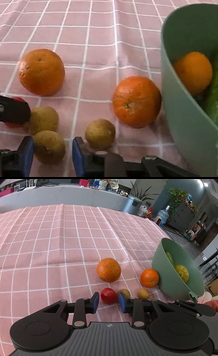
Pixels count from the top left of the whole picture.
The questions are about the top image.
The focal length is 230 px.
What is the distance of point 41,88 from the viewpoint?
0.20 metres

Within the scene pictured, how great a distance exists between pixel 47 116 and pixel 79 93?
0.05m

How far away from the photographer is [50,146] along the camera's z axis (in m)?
0.16

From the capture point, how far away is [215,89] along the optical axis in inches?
6.95

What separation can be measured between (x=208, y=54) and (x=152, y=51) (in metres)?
0.07

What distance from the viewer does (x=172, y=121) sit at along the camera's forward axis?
0.15 meters

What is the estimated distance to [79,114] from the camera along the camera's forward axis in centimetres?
20.7

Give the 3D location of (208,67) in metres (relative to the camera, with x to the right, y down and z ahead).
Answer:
(0.089, -0.018, 0.185)

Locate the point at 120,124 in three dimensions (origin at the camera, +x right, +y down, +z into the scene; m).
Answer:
(0.011, 0.032, 0.202)

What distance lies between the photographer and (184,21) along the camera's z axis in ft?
0.66

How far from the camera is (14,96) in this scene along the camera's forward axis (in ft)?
0.71

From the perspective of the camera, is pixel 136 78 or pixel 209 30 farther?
pixel 209 30

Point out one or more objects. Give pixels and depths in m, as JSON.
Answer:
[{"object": "kiwi", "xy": [49, 147], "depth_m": 0.157}, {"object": "green bowl", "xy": [190, 126], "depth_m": 0.125}]

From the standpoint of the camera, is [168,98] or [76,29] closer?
[168,98]

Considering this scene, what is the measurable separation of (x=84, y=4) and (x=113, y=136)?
0.27 m

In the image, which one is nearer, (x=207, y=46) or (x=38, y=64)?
(x=38, y=64)

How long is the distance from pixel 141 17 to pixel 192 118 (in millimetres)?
258

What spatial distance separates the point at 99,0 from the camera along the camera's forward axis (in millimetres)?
387
